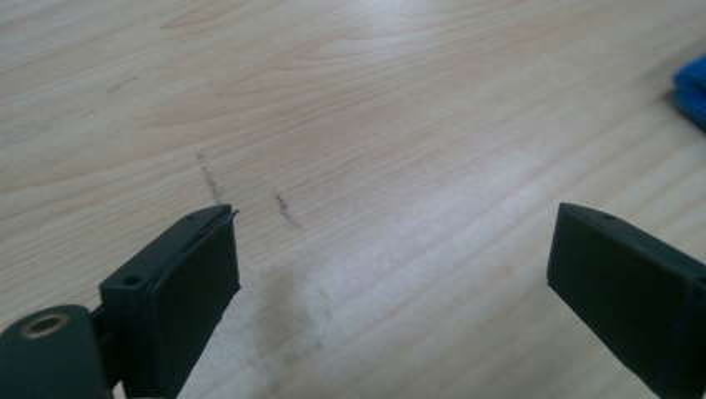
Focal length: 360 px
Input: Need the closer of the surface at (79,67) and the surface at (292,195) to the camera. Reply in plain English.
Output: Between the surface at (79,67) and the surface at (292,195), the lens is nearest to the surface at (292,195).
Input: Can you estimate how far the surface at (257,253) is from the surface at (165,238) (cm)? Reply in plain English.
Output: Measured point to point, the surface at (165,238) and the surface at (257,253) are 5.2 centimetres apart.
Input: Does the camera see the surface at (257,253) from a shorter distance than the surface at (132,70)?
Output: yes
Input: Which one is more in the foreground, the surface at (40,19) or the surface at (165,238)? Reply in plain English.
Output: Looking at the surface at (40,19) and the surface at (165,238), what sits nearer the lens is the surface at (165,238).
